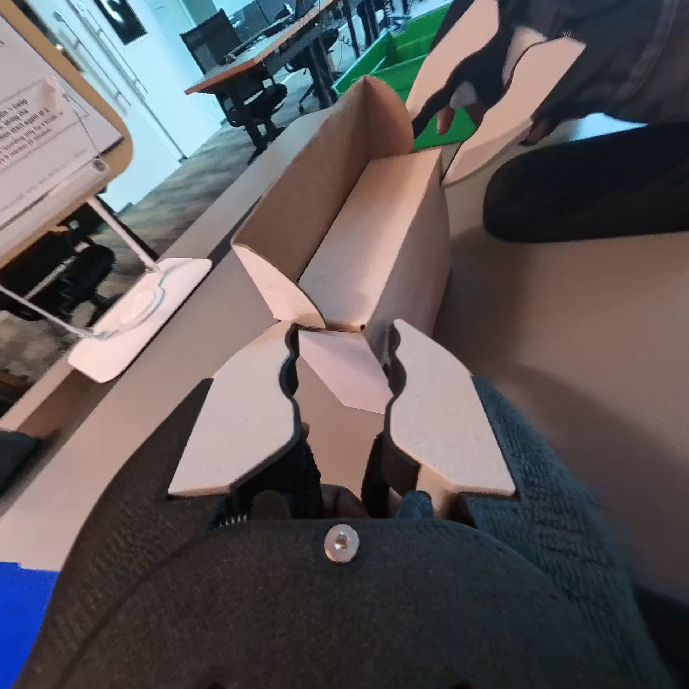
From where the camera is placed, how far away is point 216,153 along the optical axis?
3.88m

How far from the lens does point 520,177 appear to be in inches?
10.81

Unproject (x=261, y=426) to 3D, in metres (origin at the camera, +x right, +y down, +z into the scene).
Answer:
(-0.022, 0.021, 0.075)

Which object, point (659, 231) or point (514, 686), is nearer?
point (514, 686)

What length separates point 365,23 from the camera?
10.134ft

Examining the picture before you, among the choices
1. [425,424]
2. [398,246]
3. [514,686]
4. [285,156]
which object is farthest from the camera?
[285,156]

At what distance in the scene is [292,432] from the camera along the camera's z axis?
0.07 m

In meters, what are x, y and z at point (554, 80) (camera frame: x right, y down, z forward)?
(0.119, -0.149, 0.163)

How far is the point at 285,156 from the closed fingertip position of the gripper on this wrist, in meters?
0.63

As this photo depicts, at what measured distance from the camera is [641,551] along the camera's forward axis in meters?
0.13

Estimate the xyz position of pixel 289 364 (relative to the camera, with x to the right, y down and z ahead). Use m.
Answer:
(-0.019, 0.007, 0.099)

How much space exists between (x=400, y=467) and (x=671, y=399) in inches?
7.30

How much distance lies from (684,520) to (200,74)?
6.21 meters

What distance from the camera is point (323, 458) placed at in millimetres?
210

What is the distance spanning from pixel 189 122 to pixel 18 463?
556.4 cm

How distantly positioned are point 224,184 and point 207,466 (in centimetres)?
361.5

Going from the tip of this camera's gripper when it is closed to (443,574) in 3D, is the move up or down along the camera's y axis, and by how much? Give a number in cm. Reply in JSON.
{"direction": "down", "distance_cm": 4.6}

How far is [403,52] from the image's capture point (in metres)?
0.49

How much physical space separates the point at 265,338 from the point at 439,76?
0.674 feet

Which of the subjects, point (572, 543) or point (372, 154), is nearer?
point (572, 543)

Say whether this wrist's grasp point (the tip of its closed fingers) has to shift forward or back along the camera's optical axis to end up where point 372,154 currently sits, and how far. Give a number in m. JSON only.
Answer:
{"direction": "forward", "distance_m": 0.063}

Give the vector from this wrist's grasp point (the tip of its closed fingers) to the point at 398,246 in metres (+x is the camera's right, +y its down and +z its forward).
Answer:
(0.028, -0.041, 0.006)

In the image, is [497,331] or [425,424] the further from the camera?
[497,331]

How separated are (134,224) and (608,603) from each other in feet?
14.53

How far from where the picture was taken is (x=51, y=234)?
1237 millimetres

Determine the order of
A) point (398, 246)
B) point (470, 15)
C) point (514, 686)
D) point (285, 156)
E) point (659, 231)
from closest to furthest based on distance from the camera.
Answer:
point (514, 686)
point (398, 246)
point (470, 15)
point (659, 231)
point (285, 156)

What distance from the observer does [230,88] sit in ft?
6.62
